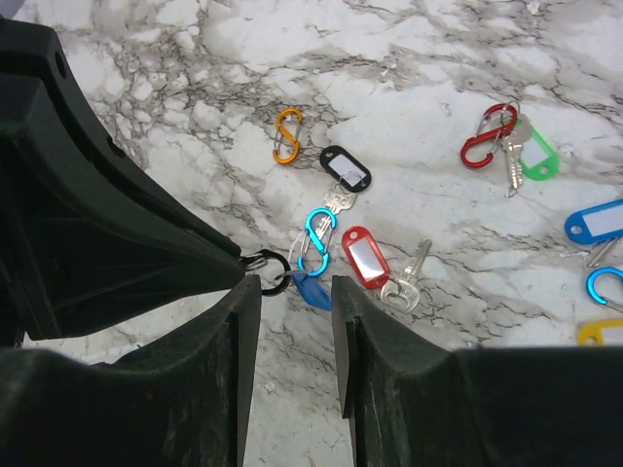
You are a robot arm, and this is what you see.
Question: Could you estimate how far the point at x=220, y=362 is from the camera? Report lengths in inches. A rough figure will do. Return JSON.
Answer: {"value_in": 3}

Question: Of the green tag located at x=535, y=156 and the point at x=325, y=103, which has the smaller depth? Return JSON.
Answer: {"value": "green tag located at x=535, y=156"}

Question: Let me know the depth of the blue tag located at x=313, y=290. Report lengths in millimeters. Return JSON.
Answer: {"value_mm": 272}

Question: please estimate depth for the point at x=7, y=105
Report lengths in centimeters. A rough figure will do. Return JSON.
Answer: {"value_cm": 9}

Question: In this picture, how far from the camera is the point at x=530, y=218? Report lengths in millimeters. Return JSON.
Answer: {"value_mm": 247}

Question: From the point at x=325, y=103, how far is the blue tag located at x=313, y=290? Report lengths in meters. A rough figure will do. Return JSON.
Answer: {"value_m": 0.16}

